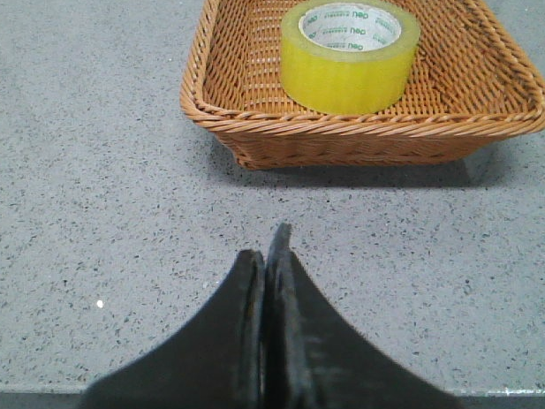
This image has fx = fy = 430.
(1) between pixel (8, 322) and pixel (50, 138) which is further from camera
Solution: pixel (50, 138)
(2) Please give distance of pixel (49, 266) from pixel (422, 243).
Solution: 24 cm
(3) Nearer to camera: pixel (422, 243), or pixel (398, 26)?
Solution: pixel (422, 243)
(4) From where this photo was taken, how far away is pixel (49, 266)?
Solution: 27 cm
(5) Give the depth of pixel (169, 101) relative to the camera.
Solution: 39 cm
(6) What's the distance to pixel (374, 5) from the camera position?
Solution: 37 cm
